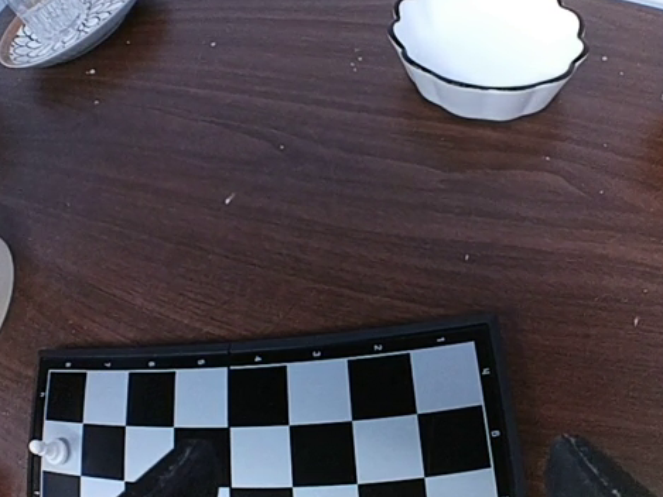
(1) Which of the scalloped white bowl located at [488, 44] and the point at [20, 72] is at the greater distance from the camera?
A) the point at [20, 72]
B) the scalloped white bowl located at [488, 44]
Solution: A
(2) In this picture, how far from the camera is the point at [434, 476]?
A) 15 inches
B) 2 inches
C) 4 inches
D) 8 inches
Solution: D
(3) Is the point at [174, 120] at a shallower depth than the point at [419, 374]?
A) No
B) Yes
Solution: A
